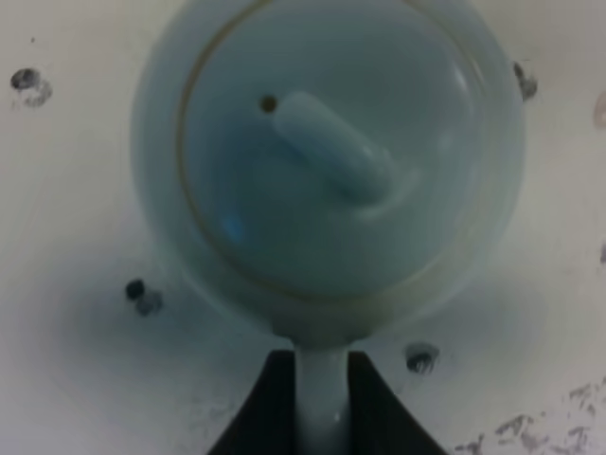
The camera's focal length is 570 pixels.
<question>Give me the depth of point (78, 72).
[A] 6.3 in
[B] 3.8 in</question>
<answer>A</answer>
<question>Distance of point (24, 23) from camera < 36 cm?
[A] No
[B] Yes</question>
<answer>B</answer>
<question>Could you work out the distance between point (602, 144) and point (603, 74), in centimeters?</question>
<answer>2.0 cm</answer>
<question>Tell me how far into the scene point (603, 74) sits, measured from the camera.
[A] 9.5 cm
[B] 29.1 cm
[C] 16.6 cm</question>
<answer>C</answer>
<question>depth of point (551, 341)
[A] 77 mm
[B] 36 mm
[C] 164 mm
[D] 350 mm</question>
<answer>C</answer>
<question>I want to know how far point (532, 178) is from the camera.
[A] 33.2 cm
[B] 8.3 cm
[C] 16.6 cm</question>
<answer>C</answer>
